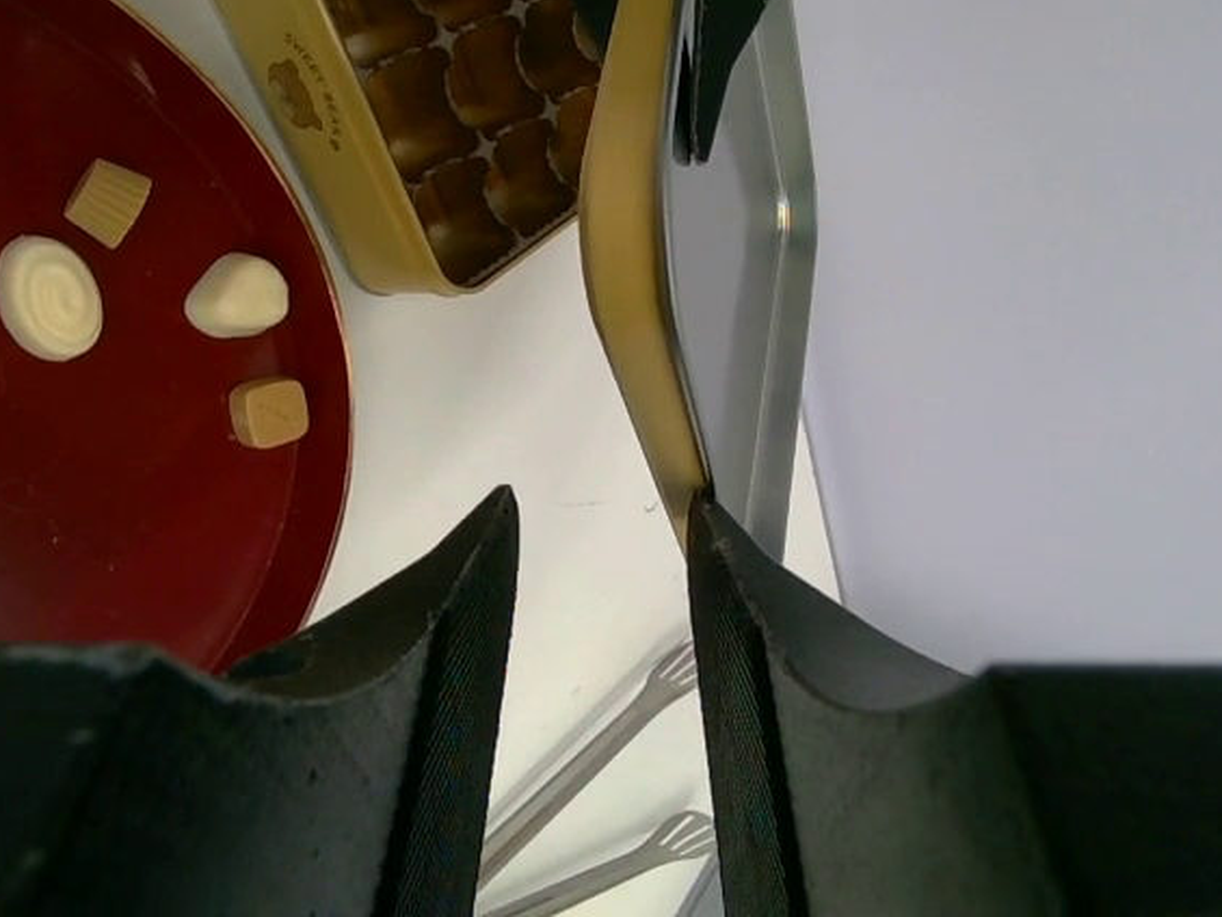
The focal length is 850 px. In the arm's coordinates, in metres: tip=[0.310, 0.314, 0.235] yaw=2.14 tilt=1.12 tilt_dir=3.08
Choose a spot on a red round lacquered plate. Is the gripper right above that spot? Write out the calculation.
Red round lacquered plate: at (96, 504)
Spot straight below the gripper: (112, 420)
Error right in the image ≈ -0.005 m
Error up in the image ≈ -0.029 m
Image right, in the arm's axes = (cos(yaw), sin(yaw)) = (cos(2.14), sin(2.14)) = (-0.539, 0.842)
Image up, in the arm's axes = (-sin(yaw), cos(yaw)) = (-0.842, -0.539)
Move = error right · image right + error up · image up = -0.005 · (-0.539, 0.842) + (-0.029) · (-0.842, -0.539) = (0.027, 0.011) m
Goal = tip + move = (0.310, 0.314) + (0.027, 0.011) = (0.337, 0.325) m
Length of the move = √(0.027² + 0.011²) = 0.029 m
Lined up (within 0.02 m)? 0.029 ≥ 0.02, so no
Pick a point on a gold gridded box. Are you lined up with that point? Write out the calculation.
Gold gridded box: at (418, 52)
Spot straight below the gripper: (112, 420)
Error right in the image ≈ 0.090 m
Error up in the image ≈ 0.136 m
Image right, in the arm's axes = (cos(yaw), sin(yaw)) = (cos(2.14), sin(2.14)) = (-0.539, 0.842)
Image up, in the arm's axes = (-sin(yaw), cos(yaw)) = (-0.842, -0.539)
Move = error right · image right + error up · image up = 0.090 · (-0.539, 0.842) + 0.136 · (-0.842, -0.539) = (-0.163, 0.002) m
Goal = tip + move = (0.310, 0.314) + (-0.163, 0.002) = (0.147, 0.316) m
Length of the move = √((-0.163)² + 0.002²) = 0.163 m
Lined up (within 0.02 m)? 0.163 ≥ 0.02, so no
